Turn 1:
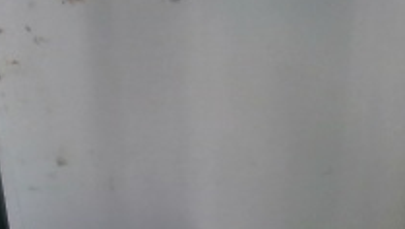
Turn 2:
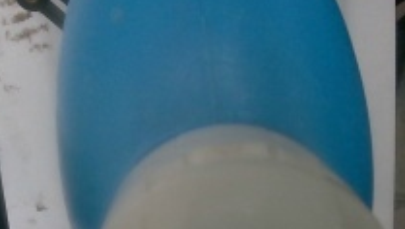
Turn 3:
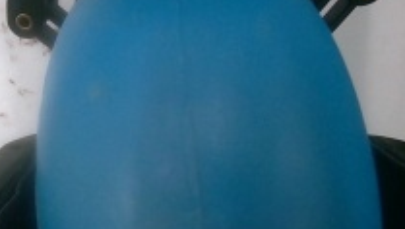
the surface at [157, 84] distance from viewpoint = 2.6 inches
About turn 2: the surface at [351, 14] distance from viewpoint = 11.1 inches
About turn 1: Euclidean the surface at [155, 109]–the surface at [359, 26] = 5.8 inches
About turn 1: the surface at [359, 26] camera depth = 11.5 inches
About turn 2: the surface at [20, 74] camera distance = 11.0 inches
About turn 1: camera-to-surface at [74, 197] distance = 12.4 inches
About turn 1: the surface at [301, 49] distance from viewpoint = 11.6 inches
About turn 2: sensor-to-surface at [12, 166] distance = 11.6 inches
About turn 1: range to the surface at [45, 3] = 11.2 inches
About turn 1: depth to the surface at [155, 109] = 11.9 inches
